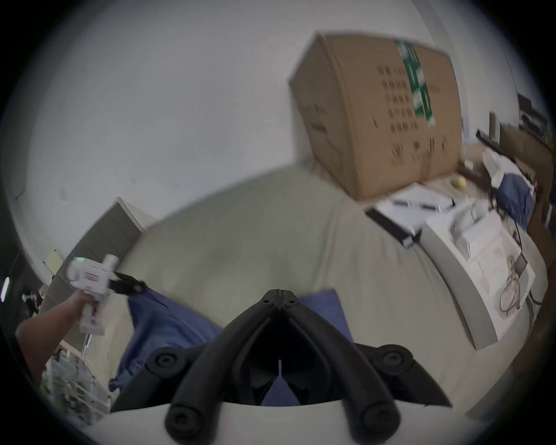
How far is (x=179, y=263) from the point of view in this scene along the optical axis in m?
0.542

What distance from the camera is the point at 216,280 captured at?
1.351ft

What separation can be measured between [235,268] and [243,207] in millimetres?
345

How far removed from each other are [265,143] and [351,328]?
95.2 cm

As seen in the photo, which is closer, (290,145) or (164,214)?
(290,145)

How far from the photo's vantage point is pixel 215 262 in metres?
0.471

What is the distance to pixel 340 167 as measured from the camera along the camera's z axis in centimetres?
52.0

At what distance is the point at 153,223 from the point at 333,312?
1.457 metres

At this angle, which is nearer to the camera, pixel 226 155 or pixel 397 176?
pixel 397 176

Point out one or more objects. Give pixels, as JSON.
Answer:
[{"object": "shirt", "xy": [168, 322]}]

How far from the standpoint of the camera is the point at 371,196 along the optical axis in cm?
44.5

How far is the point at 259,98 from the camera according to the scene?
74.5 cm

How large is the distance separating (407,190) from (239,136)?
2.866ft

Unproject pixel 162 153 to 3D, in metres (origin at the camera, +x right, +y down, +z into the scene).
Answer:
(-0.758, -0.453, 0.846)

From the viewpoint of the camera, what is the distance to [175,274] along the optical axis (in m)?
0.495

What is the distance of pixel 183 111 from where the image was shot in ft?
2.381

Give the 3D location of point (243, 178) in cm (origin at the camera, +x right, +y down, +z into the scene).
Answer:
(-21.6, -28.1, 100.8)
